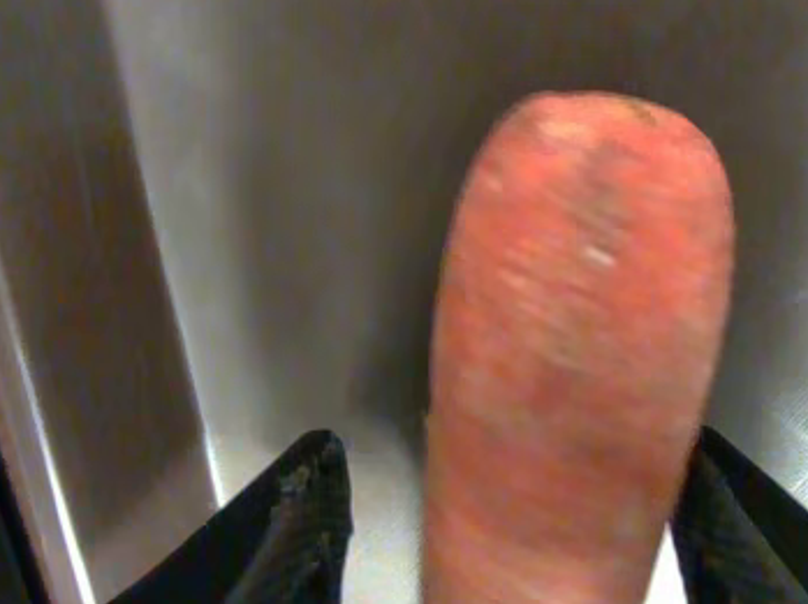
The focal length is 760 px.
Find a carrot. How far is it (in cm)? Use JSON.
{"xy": [582, 304], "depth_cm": 7.1}
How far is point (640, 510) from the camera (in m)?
0.076
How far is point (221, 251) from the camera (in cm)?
9.6
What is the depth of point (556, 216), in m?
0.071
